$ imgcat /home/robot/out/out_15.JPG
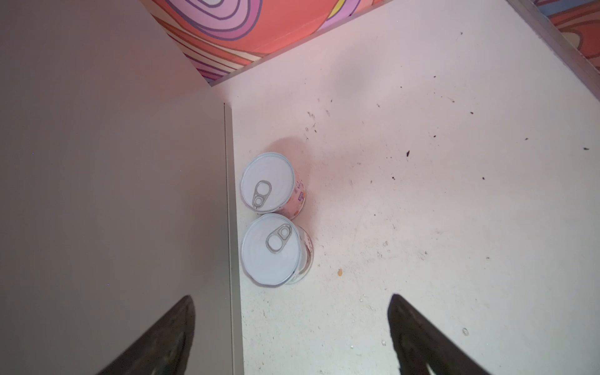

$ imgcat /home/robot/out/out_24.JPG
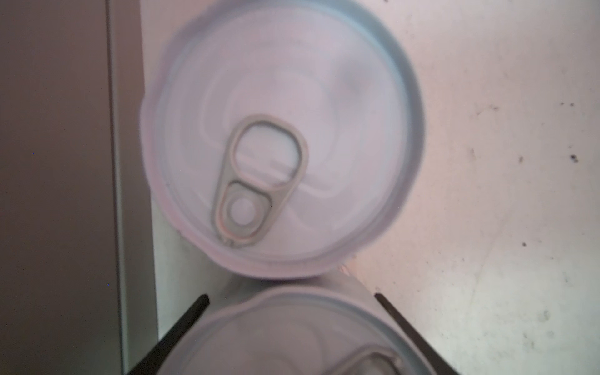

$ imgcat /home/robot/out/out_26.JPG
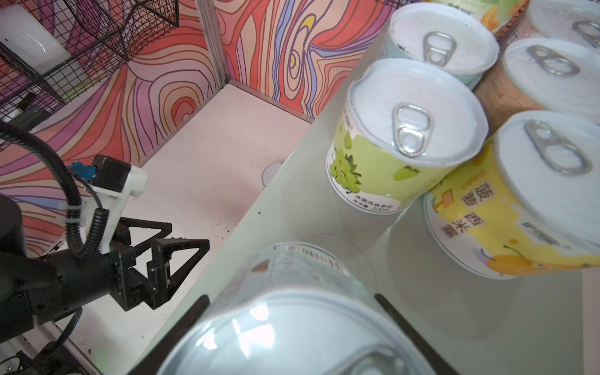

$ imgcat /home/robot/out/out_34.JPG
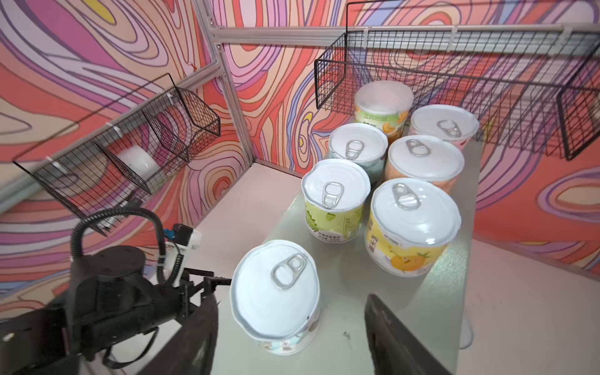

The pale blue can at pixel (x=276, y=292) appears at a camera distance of 6.8in.
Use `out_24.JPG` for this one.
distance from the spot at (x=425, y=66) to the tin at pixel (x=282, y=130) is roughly 4.4in
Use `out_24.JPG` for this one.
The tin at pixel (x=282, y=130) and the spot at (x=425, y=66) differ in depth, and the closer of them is the tin at pixel (x=282, y=130).
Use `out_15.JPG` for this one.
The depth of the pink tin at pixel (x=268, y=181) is 10.3in.
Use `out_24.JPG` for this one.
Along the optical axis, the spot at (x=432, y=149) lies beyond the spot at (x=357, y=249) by 2.4in.
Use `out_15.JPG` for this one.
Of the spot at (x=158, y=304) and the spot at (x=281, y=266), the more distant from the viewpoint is the spot at (x=281, y=266).
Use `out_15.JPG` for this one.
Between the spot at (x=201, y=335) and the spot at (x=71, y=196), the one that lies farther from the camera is the spot at (x=201, y=335).
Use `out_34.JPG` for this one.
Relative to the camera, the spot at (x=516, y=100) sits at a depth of 15.9in.
